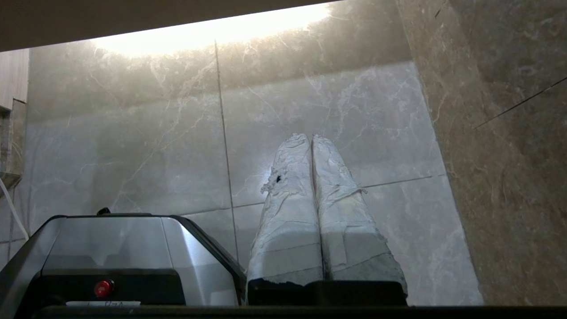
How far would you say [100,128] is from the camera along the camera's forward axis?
0.808m

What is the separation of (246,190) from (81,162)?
0.464 metres

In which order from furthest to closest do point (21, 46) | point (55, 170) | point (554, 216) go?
point (55, 170) > point (21, 46) > point (554, 216)

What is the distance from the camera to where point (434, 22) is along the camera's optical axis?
2.272ft

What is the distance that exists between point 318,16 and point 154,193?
0.705 m

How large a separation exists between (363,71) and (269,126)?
31.6 cm

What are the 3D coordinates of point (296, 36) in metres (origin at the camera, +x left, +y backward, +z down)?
(-0.037, -0.865, -0.369)

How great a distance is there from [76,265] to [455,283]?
80.4cm

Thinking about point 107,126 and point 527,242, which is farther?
point 107,126

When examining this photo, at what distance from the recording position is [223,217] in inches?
29.12

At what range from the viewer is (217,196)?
754mm

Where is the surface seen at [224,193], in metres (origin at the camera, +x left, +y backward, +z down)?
(0.155, -0.754, 0.090)

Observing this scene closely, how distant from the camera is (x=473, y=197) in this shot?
2.155 ft

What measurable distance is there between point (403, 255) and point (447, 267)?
0.108 metres

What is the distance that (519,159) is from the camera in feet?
1.676

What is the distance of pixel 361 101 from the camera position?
80.6cm

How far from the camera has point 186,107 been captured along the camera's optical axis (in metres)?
0.816

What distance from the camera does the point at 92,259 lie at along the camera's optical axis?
486 millimetres

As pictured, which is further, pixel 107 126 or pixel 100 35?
pixel 107 126

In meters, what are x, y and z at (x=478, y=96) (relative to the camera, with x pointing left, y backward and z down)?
(-0.400, -0.583, -0.129)

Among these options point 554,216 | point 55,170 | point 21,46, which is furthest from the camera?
point 55,170

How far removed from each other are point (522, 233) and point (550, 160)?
15.9 cm

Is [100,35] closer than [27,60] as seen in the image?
Yes
